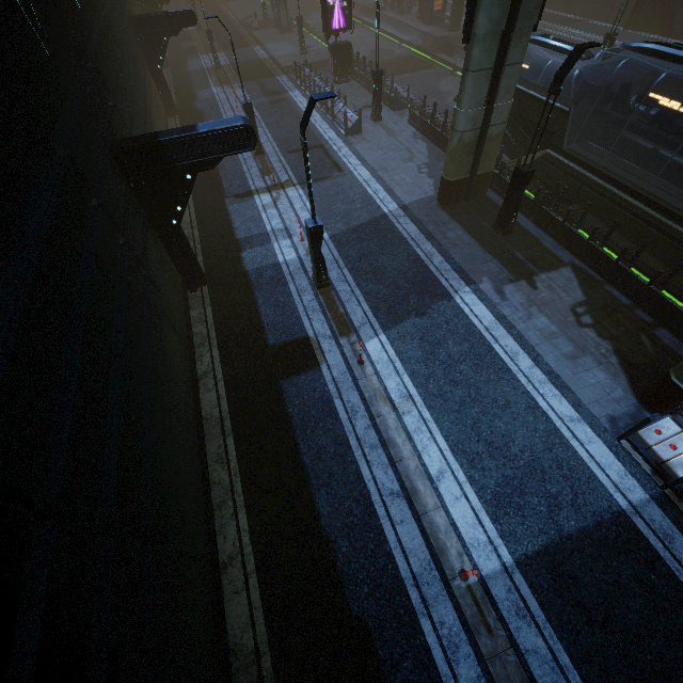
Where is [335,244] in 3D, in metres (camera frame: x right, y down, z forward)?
(-0.23, -3.85, 13.61)

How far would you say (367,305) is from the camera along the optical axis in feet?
37.8

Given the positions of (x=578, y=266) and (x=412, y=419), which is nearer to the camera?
(x=412, y=419)

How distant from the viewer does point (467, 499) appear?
7.72 m

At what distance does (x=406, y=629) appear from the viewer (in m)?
6.43

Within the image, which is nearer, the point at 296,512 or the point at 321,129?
the point at 296,512

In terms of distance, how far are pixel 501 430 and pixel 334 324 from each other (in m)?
5.63

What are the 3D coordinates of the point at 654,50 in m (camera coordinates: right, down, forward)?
(9.65, -8.96, 10.52)

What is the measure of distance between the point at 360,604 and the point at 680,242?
13.5 m

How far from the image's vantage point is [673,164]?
477 inches

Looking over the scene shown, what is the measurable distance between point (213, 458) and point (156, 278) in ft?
16.2

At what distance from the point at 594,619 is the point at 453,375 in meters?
5.61

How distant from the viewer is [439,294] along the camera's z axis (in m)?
11.7

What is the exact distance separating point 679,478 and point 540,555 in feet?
11.1

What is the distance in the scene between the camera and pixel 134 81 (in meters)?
15.0

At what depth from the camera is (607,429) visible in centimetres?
852

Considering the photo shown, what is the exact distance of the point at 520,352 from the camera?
10.0m

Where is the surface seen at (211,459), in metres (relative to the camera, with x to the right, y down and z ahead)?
(-3.27, 2.97, 8.60)

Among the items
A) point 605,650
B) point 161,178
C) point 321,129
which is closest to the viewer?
point 605,650

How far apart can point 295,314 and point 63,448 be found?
26.6 ft

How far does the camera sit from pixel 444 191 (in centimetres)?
1427

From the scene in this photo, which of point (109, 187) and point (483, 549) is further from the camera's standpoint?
point (109, 187)

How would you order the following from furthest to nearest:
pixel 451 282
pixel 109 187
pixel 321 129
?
pixel 321 129, pixel 451 282, pixel 109 187
